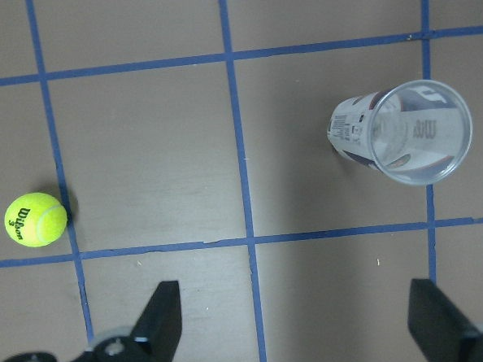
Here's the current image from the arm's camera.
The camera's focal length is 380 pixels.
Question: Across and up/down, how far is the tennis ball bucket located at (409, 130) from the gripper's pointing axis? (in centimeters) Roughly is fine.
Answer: right: 12 cm, then up: 6 cm

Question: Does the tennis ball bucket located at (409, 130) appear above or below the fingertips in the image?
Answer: above

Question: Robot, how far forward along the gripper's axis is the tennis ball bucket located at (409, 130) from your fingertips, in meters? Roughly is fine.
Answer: about 0.23 m

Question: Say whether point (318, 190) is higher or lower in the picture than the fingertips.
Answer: higher

